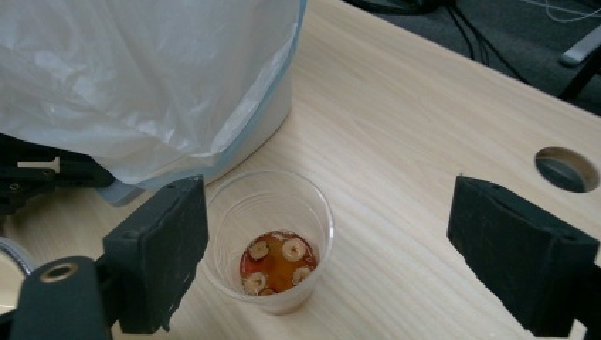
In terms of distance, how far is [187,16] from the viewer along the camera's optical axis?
0.143 m

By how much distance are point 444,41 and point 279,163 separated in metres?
1.394

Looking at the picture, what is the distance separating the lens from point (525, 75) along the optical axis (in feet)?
4.012

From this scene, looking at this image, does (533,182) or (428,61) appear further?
(428,61)

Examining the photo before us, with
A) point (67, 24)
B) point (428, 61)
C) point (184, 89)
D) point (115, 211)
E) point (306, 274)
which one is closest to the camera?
point (67, 24)

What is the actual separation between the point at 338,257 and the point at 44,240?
0.246m

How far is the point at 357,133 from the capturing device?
0.306m

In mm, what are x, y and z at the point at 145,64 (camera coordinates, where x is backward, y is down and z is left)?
(-150, -52, 76)

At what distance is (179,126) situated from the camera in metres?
0.186

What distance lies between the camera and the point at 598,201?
0.822 feet

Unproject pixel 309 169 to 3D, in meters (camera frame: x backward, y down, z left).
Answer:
(-0.285, 0.000, -0.009)

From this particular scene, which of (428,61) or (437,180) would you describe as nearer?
(437,180)

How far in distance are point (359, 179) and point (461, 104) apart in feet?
0.484

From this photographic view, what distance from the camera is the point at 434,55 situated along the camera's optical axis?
37.0 centimetres

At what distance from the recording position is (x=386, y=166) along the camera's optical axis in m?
0.282

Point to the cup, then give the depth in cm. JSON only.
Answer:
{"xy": [274, 241], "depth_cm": 21.5}

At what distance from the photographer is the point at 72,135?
0.613 feet

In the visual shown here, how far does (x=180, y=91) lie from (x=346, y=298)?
17.5 centimetres
